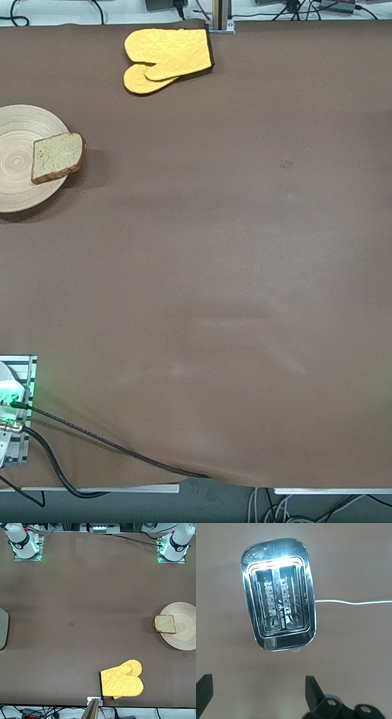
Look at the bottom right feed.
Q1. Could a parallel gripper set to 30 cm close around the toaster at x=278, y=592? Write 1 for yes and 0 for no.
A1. 1

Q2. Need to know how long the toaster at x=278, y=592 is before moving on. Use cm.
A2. 24.5 cm end to end.

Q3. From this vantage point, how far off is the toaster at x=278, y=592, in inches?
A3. That's 14.0 in.

